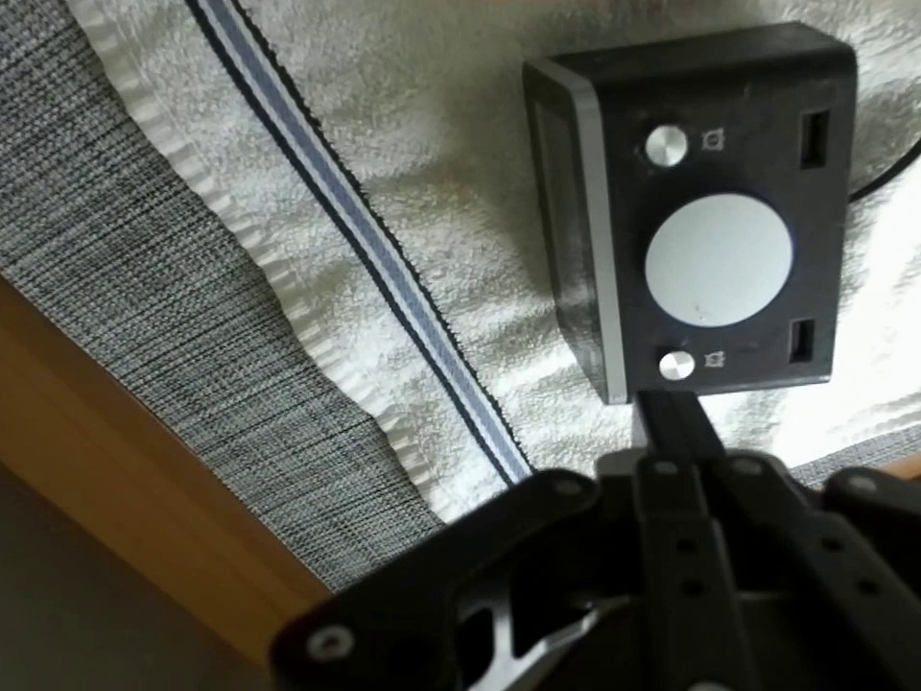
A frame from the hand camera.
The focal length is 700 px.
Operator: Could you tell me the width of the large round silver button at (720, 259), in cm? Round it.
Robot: It's about 4 cm across.
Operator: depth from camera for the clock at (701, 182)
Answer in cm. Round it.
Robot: Looks like 18 cm.
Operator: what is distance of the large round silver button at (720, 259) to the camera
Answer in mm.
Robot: That's 186 mm.
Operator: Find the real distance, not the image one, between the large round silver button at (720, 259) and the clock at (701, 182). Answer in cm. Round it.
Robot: I'd say 2 cm.
